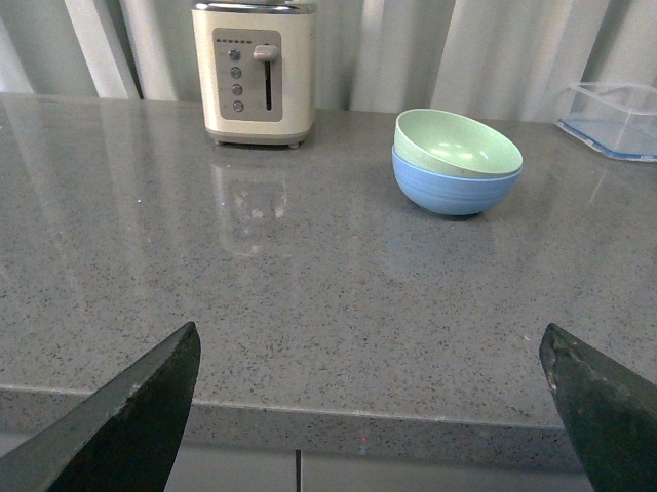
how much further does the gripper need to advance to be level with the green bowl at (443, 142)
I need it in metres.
Approximately 0.403 m.
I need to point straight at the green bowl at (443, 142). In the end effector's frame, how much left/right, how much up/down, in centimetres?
Right: 12.8 cm / down: 6.0 cm.
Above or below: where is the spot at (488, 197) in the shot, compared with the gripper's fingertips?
Above.
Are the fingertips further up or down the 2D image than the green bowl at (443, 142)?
Down.
